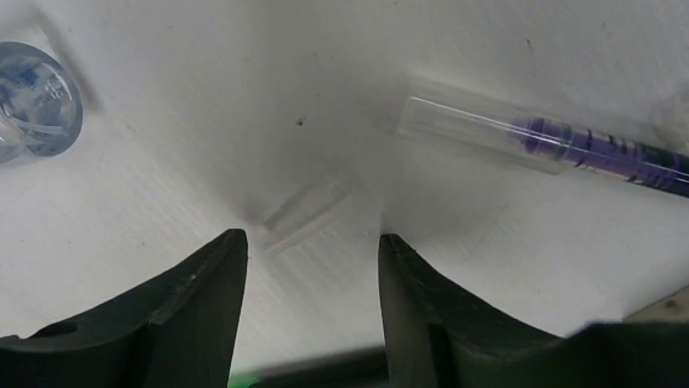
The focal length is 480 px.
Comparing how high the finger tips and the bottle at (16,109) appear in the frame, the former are lower.
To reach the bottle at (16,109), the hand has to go left.
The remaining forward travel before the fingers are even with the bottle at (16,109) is 0.011m.
